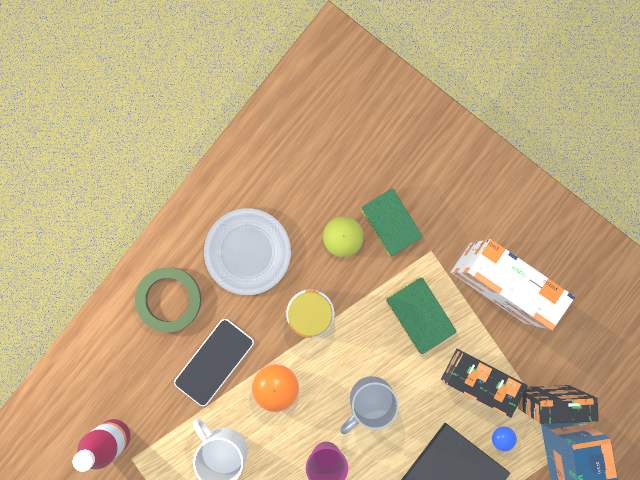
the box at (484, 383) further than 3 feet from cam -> Yes
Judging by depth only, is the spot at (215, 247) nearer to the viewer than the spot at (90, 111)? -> Yes
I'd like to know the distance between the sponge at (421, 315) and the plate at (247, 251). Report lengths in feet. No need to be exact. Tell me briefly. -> distance from the sponge at (421, 315) to the plate at (247, 251) is roughly 1 foot
